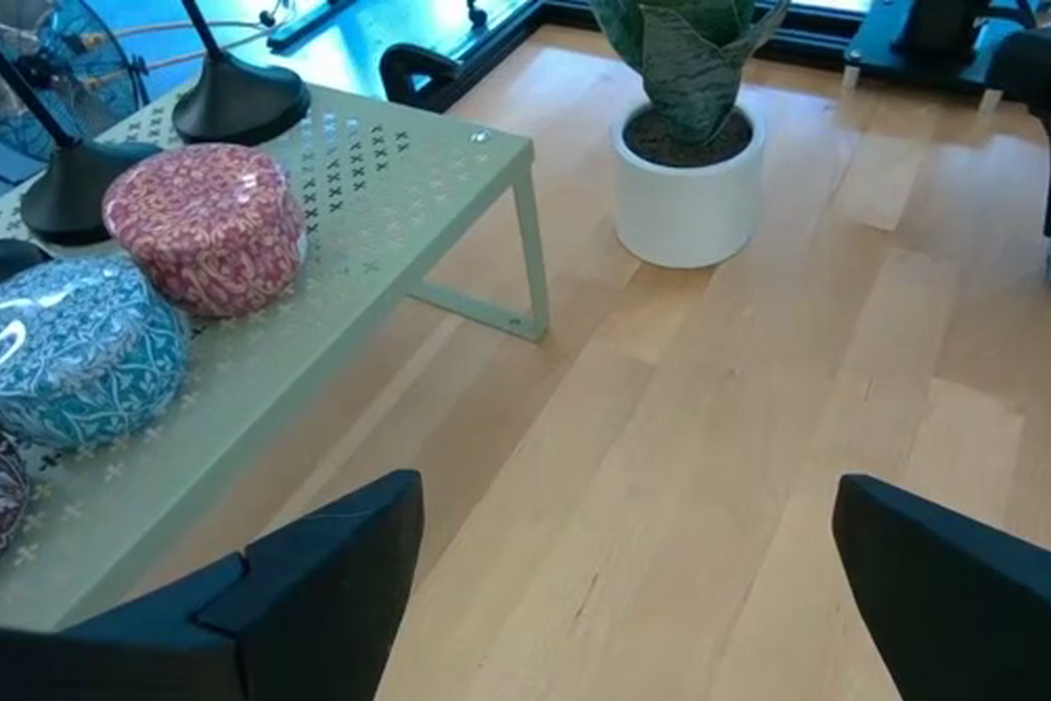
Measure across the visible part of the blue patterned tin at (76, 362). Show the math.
Real size ≈ 6.1 cm
Endpoints: (0, 286), (139, 425)
Size in the image = sqrt((139 - 0)^2 + (425 - 286)^2) = 197 px
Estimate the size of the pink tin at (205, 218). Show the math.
Real size ≈ 6.7 cm
Endpoints: (172, 152), (251, 311)
Size in the image = sqrt((251 - 172)^2 + (311 - 152)^2) = 178 px
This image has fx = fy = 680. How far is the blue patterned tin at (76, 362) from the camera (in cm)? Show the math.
Depth = focal length * real size / size in the image = 680 * 6.1 / 197 = 21.1 cm
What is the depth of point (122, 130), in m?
0.349
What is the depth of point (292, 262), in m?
0.257
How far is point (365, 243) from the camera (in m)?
0.277
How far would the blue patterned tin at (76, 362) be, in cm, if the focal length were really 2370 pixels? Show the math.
Depth = focal length * real size / size in the image = 2370 * 6.1 / 197 = 73.4 cm
